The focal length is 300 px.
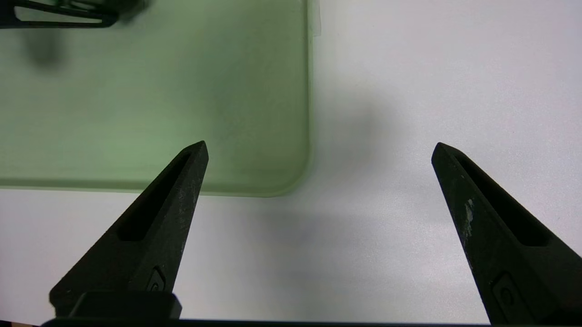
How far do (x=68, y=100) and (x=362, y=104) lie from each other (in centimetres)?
24.4

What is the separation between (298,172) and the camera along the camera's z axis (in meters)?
0.215

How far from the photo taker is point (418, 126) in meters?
0.195

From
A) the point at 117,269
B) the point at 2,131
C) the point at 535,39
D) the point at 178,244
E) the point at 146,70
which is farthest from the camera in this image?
the point at 2,131

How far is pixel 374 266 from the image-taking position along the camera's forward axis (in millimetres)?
213

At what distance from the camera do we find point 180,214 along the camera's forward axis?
91 millimetres

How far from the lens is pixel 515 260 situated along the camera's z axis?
70 millimetres

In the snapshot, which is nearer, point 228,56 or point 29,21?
point 228,56

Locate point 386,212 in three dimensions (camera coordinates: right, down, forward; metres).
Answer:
(0.065, 0.033, 0.206)

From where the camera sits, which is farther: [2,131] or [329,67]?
[2,131]

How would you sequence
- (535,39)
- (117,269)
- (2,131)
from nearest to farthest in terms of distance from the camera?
(117,269) → (535,39) → (2,131)

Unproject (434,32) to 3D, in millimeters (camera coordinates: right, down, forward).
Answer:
(90, -85, 186)

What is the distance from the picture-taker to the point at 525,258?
0.067 m

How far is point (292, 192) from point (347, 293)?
87 mm

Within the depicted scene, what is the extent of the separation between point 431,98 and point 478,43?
0.042m

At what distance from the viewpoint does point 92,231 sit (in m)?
0.265

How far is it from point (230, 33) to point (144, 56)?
0.239 feet

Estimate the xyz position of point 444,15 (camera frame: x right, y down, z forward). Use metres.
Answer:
(0.095, -0.095, 0.184)

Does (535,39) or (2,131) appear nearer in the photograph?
(535,39)

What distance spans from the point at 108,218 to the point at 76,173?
4.8 centimetres

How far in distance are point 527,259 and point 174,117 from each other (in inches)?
8.94

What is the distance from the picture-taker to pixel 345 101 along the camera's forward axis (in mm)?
203

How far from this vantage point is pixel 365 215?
8.26 inches
